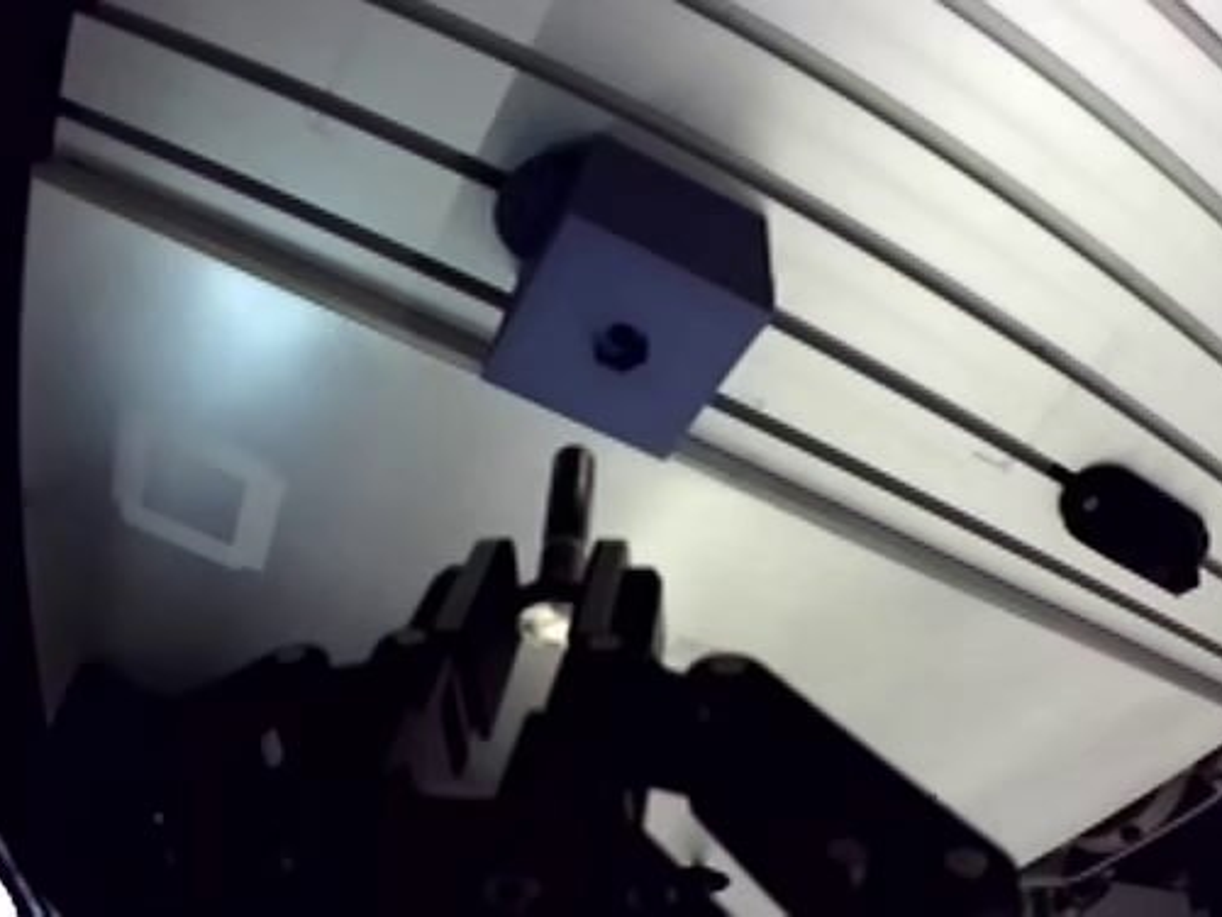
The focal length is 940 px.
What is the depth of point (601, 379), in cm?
32.0
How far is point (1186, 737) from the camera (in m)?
0.59
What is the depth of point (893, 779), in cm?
10.7
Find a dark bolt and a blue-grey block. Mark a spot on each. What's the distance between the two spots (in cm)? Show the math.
Dark bolt: pixel (618, 345), depth ≈ 31.9 cm
Blue-grey block: pixel (647, 269), depth ≈ 29.2 cm
Gap across the image ≈ 2.4 cm
Depth gap = 31.9 − 29.2 = 2.7 cm
Distance = √(gap across the image² + depth gap²) = √(2.4² + 2.7²) = 3.6 cm
